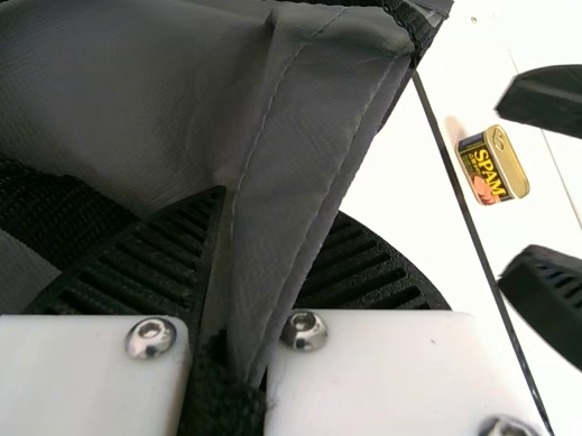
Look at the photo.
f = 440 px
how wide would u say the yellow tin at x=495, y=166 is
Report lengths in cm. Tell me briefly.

roughly 7.0 cm

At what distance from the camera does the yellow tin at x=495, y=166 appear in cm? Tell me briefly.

54.9 cm from the camera.

